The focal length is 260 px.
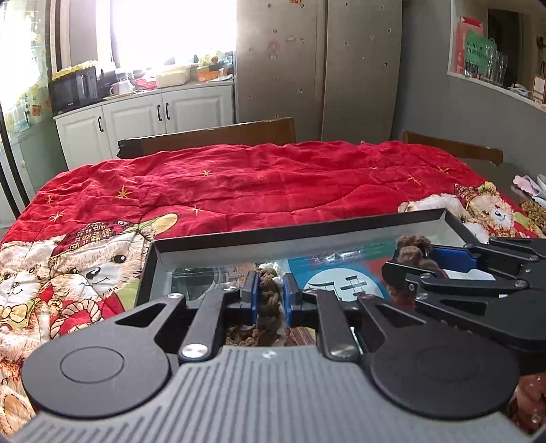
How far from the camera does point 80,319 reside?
16.8 cm

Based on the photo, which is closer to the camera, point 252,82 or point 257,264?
point 257,264

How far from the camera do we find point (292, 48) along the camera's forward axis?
103.9 cm

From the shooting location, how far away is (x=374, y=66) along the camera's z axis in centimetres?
112.2

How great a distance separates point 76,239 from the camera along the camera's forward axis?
0.837 feet

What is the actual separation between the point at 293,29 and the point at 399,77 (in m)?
0.71

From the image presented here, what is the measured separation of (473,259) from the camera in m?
0.14

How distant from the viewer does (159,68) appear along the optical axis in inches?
57.10

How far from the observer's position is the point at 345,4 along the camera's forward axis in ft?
2.98

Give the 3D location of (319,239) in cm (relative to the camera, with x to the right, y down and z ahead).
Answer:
(4.6, 2.1, 23.4)

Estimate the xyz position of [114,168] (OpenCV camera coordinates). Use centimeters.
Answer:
(-29.0, -8.9, 40.2)

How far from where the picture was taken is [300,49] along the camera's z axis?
1046 mm

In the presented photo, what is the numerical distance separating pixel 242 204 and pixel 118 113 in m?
1.57

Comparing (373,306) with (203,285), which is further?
(203,285)

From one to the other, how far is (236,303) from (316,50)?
1.31 metres

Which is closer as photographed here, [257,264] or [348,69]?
[257,264]

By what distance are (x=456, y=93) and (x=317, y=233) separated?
1207 millimetres

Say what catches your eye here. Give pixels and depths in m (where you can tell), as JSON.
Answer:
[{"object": "black tray", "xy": [307, 232], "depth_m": 0.230}, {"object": "brown braided hair tie", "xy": [269, 300]}]
